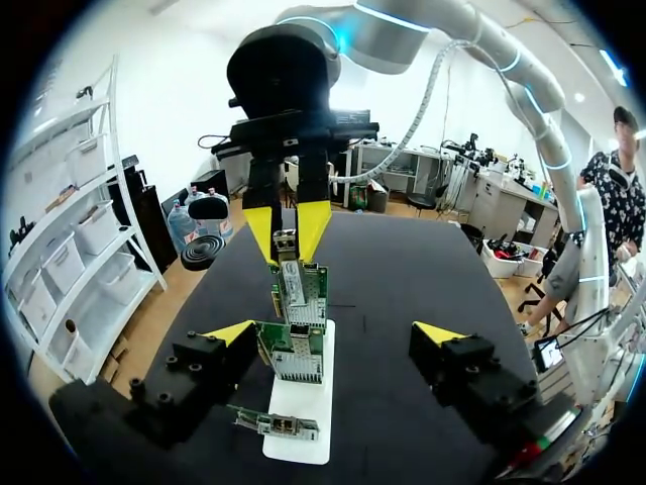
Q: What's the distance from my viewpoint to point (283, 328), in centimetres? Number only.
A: 16.6
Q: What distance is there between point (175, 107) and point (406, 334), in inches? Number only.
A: 104.4
